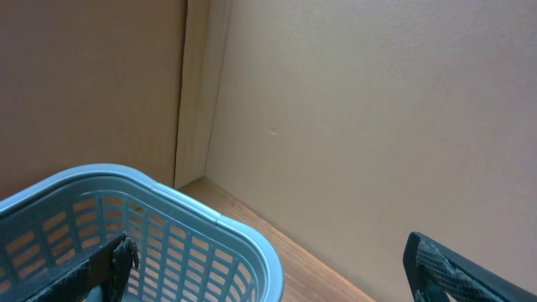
Relative to the jaws and in their own frame, the blue basket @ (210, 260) is 7.7cm to the left, 21.3cm down and 18.7cm forward.
